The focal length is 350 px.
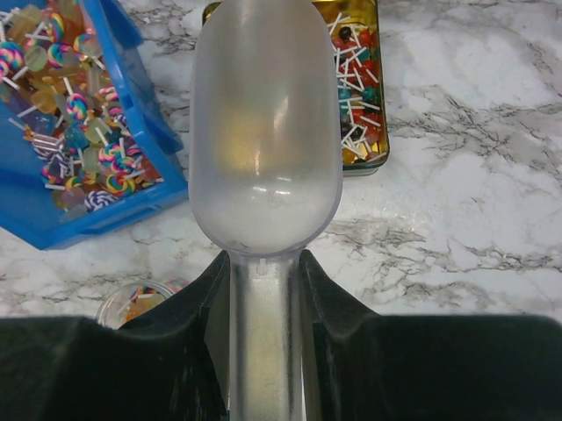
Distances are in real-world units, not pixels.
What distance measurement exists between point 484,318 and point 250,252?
93 millimetres

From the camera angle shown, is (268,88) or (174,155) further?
(174,155)

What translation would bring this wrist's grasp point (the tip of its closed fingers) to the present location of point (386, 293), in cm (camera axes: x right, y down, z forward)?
(10.9, 6.1, 19.6)

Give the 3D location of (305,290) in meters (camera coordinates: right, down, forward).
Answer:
(0.006, 0.023, 0.101)

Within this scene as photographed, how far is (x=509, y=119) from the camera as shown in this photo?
354mm

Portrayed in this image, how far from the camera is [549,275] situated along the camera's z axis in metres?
0.336

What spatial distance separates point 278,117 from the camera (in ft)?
0.410

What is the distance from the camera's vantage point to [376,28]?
32.8cm

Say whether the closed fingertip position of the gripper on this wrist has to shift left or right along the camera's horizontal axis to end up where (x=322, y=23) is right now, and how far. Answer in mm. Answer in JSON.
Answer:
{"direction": "right", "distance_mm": 22}

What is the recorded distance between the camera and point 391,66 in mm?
369

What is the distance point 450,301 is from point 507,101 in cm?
21.7

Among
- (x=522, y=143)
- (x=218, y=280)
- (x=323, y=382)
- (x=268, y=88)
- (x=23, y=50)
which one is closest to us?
(x=323, y=382)

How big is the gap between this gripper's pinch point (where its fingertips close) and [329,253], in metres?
0.213

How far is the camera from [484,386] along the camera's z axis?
2.9 cm

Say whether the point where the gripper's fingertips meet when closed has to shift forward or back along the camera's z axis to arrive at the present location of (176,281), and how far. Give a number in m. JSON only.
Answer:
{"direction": "forward", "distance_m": 0.205}

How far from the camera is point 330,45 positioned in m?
0.138

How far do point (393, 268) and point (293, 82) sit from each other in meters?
0.267

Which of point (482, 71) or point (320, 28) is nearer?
point (320, 28)

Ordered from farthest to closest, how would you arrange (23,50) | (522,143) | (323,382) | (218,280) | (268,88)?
(522,143), (23,50), (268,88), (218,280), (323,382)

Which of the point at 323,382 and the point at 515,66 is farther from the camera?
the point at 515,66

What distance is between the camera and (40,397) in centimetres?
3.1

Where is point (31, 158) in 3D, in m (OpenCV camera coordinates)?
(-0.251, -0.054, 0.338)

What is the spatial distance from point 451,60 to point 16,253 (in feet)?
1.713

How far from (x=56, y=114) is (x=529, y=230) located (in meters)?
0.490

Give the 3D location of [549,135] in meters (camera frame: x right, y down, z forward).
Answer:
(0.273, -0.080, 0.350)

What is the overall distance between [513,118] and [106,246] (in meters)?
0.452

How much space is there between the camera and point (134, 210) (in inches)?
12.89
